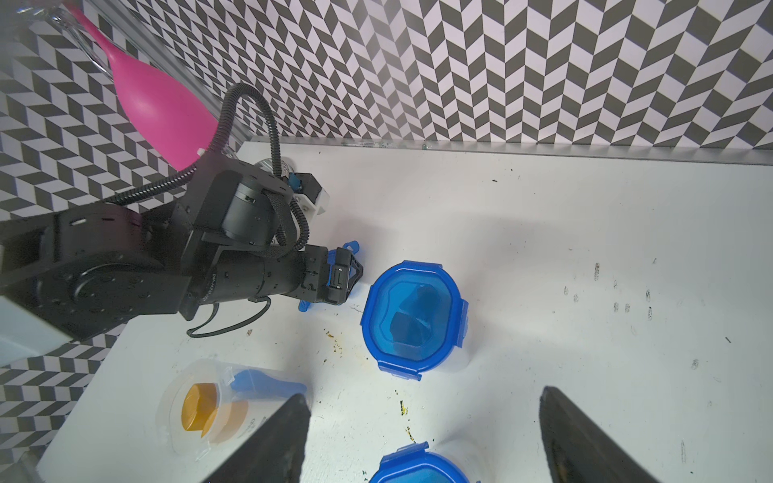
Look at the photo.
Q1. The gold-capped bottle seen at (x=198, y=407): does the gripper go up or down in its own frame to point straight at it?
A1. Down.

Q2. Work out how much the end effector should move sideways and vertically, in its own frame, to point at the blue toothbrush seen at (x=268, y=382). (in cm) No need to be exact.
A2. Left: 17cm / down: 18cm.

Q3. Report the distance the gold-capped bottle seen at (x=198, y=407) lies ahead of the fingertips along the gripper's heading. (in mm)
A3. 118mm.

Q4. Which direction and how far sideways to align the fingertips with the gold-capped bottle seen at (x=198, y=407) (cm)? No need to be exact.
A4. Left: 22cm.

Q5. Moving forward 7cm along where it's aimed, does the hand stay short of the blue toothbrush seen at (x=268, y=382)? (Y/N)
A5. Y.

